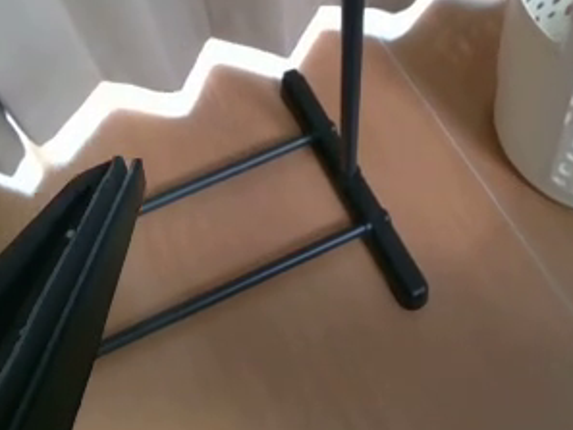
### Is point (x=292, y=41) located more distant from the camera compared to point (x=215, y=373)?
Yes

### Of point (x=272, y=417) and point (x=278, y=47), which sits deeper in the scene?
point (x=278, y=47)

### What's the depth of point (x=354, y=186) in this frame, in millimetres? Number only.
874

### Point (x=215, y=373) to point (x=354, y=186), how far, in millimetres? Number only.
308

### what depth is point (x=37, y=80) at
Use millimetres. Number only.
855

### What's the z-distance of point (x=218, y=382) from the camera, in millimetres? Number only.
798

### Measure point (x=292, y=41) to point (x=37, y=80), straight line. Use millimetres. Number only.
375

